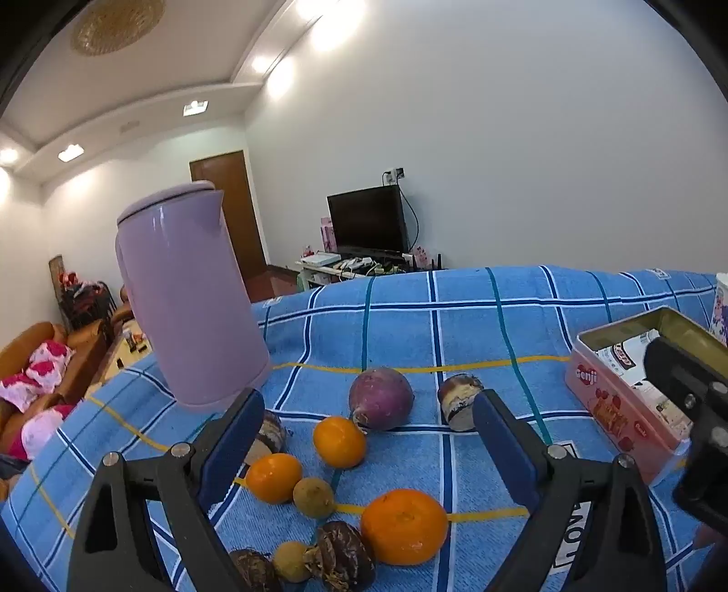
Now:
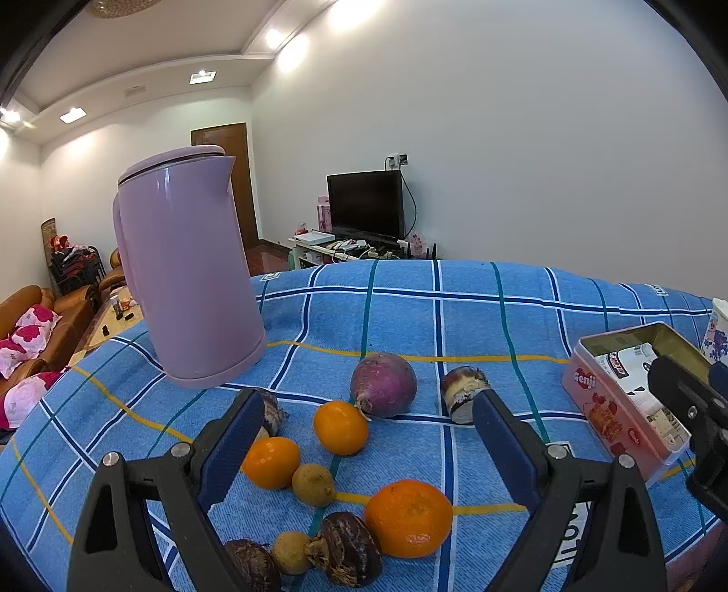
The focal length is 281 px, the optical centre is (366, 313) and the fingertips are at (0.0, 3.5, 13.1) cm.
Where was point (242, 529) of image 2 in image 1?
[248, 541]
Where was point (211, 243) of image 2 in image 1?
[210, 275]
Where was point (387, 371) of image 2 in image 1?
[381, 385]
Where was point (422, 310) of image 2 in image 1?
[419, 322]
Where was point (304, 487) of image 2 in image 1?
[303, 499]
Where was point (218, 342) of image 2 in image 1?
[224, 368]
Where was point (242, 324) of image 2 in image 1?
[245, 349]
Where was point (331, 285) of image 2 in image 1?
[329, 305]
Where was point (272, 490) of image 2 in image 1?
[276, 504]
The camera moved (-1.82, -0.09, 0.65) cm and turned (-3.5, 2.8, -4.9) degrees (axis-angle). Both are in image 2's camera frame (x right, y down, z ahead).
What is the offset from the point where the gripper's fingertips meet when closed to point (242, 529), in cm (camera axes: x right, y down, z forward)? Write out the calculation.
Same point in image 1: (248, 541)
Lens distortion: too large to triangulate
Estimated depth ≈ 12.3 cm
Right of the camera ≈ -7.8 cm
Down from the camera ≈ 13.4 cm
Offset = (right, down, depth) - fingertips = (-7.8, 13.4, 12.3) - (0.0, 3.5, 13.1) = (-7.8, 9.9, -0.8) cm
Between the fingers? no
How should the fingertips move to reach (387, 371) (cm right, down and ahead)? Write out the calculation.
Same point in image 1: (381, 385)
Lens distortion: small
With the camera's turn undone = (381, 385) rotated by (3.5, -2.8, 4.9) degrees = (362, 367)
Shift in x = 362 - 387 = -25 px
Pixels from centre = 362 - 366 = -4 px
Depth = (focal length × move right - pixels from centre × move ahead) / shift = (281 × (-1.82) - (-4) × 0.65) / (-25) = (-511.42 - (-2.6)) / (-25) = -508.82 / (-25) = 20.4 cm
Right of the camera = (x - centre x) × depth / focal length = (387 - 366) × 20.4 / 281 = 1.5 cm
Down from the camera = (y - centre y) × depth / focal length = (371 - 313) × 20.4 / 281 = 4.2 cm
Offset = (right, down, depth) - fingertips = (1.5, 4.2, 20.4) - (0.0, 3.5, 13.1) = (1.5, 0.7, 7.3) cm
Between the fingers? no
